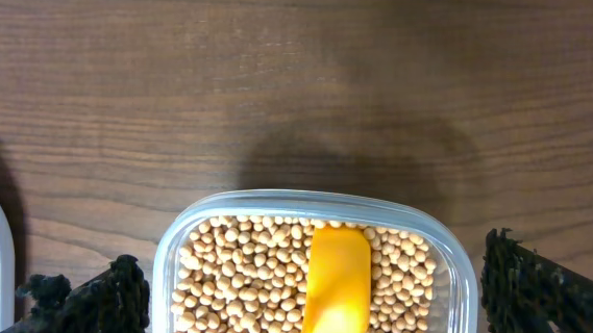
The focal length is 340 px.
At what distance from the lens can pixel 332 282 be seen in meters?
0.17

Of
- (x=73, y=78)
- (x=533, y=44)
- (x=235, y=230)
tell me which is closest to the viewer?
(x=235, y=230)

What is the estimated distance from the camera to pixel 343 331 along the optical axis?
164 mm

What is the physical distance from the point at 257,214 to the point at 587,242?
0.695ft

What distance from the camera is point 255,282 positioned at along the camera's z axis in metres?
0.18

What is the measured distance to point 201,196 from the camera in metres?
0.24

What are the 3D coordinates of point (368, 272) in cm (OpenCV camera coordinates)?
(3.7, 5.4, 17.3)

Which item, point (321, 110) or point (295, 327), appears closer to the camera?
point (295, 327)

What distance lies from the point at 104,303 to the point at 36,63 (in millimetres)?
250

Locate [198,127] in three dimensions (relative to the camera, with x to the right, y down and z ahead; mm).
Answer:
(-69, -28, 239)

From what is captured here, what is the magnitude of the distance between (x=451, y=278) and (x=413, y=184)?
0.07 m

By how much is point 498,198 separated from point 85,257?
30.0 centimetres

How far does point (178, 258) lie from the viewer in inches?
7.03

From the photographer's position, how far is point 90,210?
0.26m

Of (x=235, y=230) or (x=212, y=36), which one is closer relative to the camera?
(x=235, y=230)

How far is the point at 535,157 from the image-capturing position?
21.2cm

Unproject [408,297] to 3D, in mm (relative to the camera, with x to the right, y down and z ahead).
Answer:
(62, 73, 189)

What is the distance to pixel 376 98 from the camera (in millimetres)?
221

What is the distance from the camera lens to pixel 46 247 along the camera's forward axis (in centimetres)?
26.5

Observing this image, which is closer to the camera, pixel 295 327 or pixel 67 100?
pixel 295 327

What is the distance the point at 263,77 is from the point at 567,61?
0.634 ft

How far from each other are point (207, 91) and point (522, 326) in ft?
0.71

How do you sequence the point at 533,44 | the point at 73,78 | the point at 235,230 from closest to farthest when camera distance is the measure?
1. the point at 235,230
2. the point at 533,44
3. the point at 73,78
